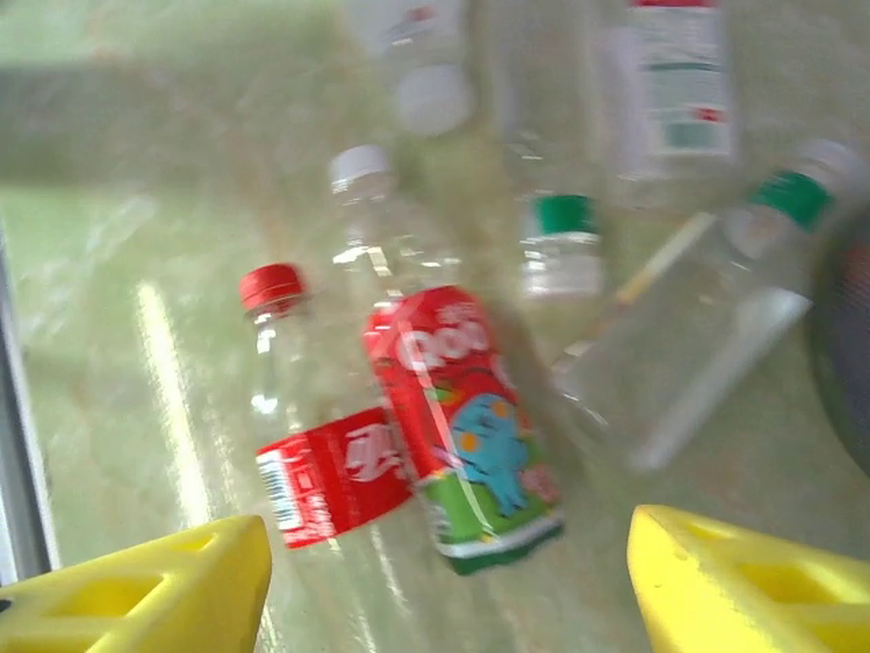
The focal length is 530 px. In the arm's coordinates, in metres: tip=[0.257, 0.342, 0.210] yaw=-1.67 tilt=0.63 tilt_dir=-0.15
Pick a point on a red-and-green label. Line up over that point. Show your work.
Red-and-green label: pixel (461, 423)
Where the gripper would land: (436, 476)
Error right in the image ≈ 0.012 m
Error up in the image ≈ 0.022 m
Image right, in the arm's axes = (cos(yaw), sin(yaw)) = (cos(-1.67), sin(-1.67)) = (-0.099, -0.995)
Image up, in the arm's axes = (-sin(yaw), cos(yaw)) = (0.995, -0.099)
Move = error right * image right + error up * image up = 0.012 * (-0.099, -0.995) + 0.022 * (0.995, -0.099) = (0.021, -0.014) m
New position = tip + move = (0.257, 0.342) + (0.021, -0.014) = (0.278, 0.328) m
Distance to move = sqrt(0.021^2 + (-0.014)^2) = 0.025 m
Already lined up (within 0.02 m)? 0.025 >= 0.02, so no
